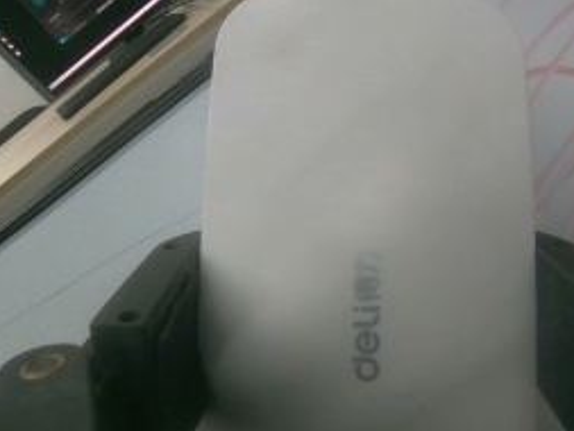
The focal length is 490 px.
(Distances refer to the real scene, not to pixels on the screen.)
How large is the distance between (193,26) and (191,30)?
0.109ft

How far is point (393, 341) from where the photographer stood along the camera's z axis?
84 millimetres

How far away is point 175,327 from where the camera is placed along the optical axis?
0.253 ft

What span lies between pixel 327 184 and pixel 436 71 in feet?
0.097

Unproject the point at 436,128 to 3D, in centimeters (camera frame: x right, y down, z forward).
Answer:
(2.7, -1.6, 8.9)

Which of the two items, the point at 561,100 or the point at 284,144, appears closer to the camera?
the point at 284,144

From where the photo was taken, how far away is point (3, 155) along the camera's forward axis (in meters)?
1.549

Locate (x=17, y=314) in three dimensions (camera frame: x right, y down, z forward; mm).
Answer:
(-67, 25, 125)

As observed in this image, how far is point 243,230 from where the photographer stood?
0.089 meters

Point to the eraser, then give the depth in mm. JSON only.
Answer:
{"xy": [366, 243], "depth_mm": 87}

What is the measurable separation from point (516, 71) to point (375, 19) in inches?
1.10

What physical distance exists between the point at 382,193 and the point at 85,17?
169.6 centimetres

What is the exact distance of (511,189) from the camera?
8.7 centimetres

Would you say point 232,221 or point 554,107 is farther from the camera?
point 554,107

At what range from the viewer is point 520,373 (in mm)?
82

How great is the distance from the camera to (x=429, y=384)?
0.272 ft

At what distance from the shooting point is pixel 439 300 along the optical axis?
0.277 feet
